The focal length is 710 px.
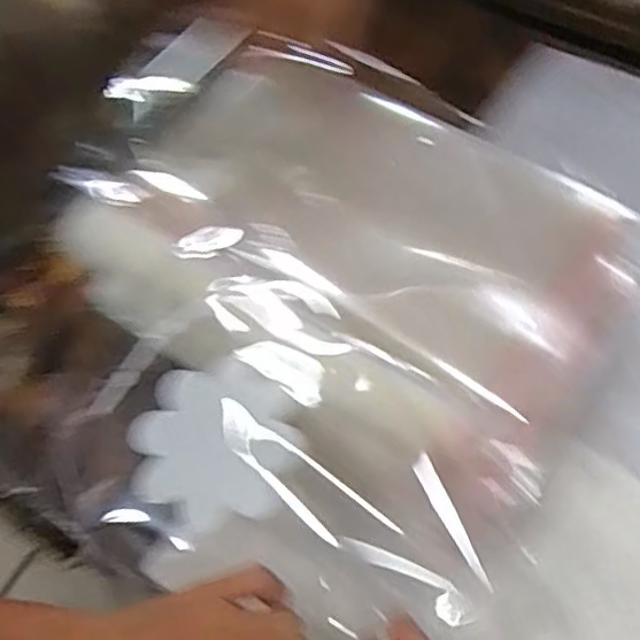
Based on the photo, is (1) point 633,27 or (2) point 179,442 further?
(1) point 633,27

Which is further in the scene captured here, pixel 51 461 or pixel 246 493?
pixel 51 461

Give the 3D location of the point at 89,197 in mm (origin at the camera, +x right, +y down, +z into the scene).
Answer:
(-192, -102, 600)

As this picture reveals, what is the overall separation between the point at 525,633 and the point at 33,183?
79.1 cm

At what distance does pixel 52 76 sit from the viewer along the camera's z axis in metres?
0.91

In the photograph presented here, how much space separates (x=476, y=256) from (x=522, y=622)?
27.4cm

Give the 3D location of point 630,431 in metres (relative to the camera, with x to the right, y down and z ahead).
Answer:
(0.242, 0.087, 0.546)

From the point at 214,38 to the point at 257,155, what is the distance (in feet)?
0.36

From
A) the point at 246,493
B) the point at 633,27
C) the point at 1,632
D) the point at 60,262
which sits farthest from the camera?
the point at 633,27

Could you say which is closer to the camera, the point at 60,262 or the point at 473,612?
the point at 473,612

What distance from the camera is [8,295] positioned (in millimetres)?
688

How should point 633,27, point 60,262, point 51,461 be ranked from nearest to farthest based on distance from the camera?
point 51,461 → point 60,262 → point 633,27

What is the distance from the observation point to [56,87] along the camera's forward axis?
922mm

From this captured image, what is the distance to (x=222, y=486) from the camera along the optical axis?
473 mm

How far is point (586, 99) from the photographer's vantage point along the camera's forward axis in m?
0.77

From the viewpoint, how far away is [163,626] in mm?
370

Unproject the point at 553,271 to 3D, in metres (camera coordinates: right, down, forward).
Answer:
(0.191, -0.039, 0.574)

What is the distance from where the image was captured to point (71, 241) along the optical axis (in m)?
0.63

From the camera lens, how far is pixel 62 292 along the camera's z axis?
683mm

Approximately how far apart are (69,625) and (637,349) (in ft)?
1.49

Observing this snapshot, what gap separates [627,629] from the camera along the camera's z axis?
48.6 cm

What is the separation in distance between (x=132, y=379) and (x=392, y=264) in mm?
225

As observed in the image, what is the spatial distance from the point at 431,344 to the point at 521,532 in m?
0.15
